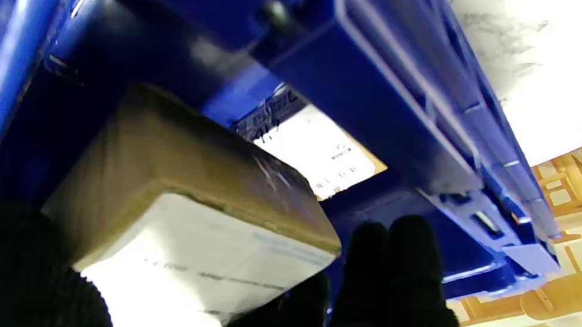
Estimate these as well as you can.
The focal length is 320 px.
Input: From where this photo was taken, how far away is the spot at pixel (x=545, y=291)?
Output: ~20.2 in.
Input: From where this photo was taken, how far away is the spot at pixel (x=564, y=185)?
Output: ~22.6 in.
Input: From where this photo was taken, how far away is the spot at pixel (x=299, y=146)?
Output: ~9.6 in.
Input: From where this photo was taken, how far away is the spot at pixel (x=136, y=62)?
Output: ~8.2 in.
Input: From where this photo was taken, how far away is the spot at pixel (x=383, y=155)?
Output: ~2.9 in.
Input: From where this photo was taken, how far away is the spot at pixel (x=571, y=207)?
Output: ~21.9 in.
